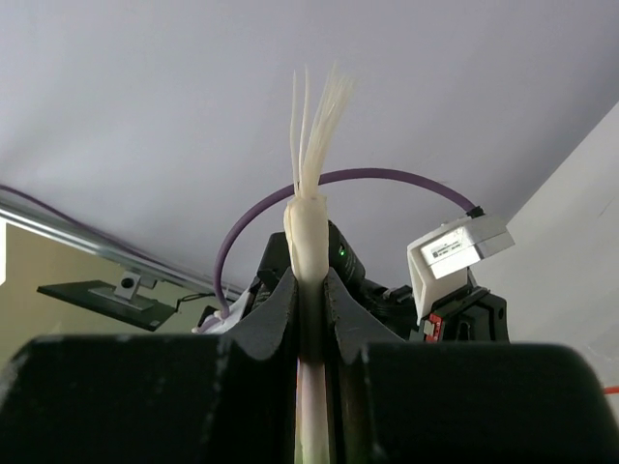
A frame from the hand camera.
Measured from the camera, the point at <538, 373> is 3 cm away.
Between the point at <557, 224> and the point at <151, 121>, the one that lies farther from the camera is the point at <151, 121>.
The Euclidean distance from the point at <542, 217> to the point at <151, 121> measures 63 cm.
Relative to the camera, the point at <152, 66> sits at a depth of 56 cm.
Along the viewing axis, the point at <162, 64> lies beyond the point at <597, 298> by 14 cm.
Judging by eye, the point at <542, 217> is 56 cm from the camera.
